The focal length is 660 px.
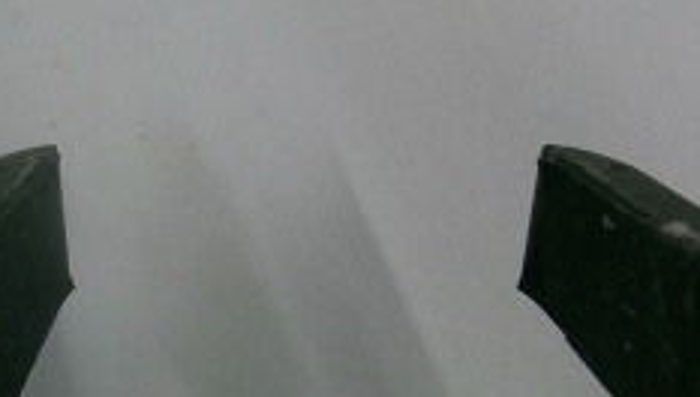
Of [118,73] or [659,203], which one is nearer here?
[659,203]

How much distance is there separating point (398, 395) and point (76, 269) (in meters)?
0.07

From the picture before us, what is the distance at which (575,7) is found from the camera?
17.4 cm

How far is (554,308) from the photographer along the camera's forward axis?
0.10 metres

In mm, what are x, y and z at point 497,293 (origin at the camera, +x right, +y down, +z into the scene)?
(31, 20, 150)

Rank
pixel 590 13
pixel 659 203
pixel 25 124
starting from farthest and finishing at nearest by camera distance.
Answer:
pixel 590 13 > pixel 25 124 > pixel 659 203

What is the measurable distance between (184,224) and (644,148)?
11.3 centimetres

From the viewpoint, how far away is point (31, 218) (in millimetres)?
80

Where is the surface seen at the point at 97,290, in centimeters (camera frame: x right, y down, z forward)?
(-5.0, 1.8, 12.5)

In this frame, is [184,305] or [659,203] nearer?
[659,203]

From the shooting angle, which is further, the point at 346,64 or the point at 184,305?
the point at 346,64

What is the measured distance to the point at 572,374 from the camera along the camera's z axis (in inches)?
5.91

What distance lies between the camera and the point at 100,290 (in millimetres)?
126

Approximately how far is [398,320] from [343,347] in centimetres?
1.3

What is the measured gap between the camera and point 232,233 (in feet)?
0.45

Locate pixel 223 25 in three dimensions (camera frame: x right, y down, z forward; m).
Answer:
(-0.029, -0.040, 0.146)

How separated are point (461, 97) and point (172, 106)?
6.8cm

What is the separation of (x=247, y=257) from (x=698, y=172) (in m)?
0.11

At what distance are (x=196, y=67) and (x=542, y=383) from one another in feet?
0.33

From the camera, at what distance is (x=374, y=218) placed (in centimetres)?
14.6

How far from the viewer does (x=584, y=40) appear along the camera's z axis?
0.566 ft

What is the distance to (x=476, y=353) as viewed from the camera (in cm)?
14.5

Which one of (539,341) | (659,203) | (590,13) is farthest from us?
(590,13)
